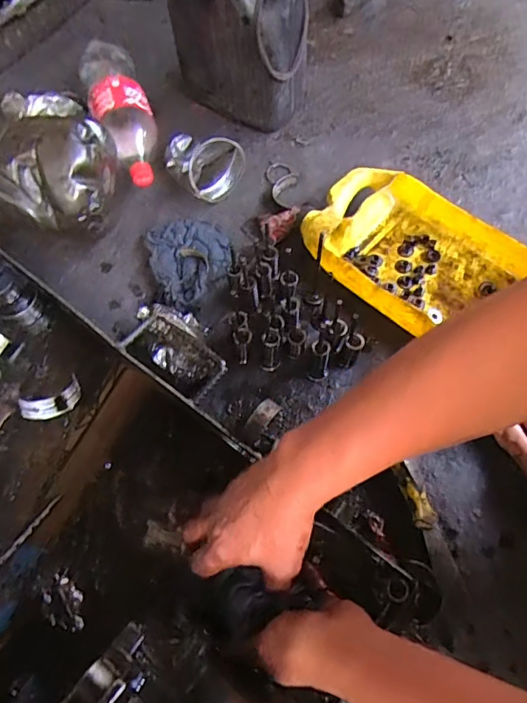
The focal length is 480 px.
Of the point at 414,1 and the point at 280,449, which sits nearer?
the point at 280,449

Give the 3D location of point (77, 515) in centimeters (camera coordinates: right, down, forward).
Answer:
(-21.4, 18.8, 55.4)

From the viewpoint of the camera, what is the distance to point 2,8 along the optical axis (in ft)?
2.865

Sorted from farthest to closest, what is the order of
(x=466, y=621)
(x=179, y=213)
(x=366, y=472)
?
1. (x=179, y=213)
2. (x=466, y=621)
3. (x=366, y=472)

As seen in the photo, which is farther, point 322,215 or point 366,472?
point 322,215

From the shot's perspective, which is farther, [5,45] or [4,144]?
[5,45]

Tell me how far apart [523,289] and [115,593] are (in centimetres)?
48.8

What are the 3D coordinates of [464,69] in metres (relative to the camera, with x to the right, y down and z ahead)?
(0.354, -0.496, 0.847)

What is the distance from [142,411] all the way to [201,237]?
0.275m

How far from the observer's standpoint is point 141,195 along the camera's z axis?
2.451 ft

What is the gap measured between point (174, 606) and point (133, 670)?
19.1 cm

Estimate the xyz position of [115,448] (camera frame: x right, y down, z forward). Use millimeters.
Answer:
(-179, 118, 583)

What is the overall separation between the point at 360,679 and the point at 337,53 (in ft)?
3.069

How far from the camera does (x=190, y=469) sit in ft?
1.858

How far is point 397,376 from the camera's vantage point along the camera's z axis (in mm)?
300

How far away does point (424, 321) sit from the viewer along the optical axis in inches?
22.95

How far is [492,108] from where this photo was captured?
812 mm

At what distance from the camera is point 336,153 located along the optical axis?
0.784 metres

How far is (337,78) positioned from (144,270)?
494 mm

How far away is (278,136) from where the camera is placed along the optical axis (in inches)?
31.32

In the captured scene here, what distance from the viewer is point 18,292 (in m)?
0.695

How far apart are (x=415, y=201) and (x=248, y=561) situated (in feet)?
1.806

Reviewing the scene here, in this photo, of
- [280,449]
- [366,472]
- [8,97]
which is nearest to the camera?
[366,472]
